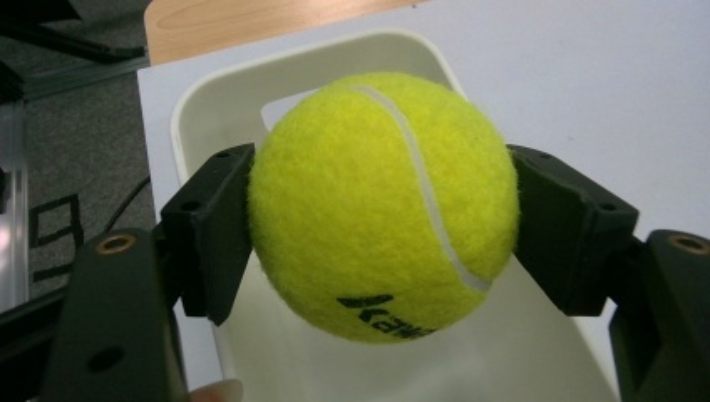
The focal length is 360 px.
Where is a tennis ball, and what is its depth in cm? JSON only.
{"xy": [382, 181], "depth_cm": 5.9}
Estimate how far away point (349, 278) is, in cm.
6.1
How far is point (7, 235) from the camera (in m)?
0.91
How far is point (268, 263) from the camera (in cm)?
7.3
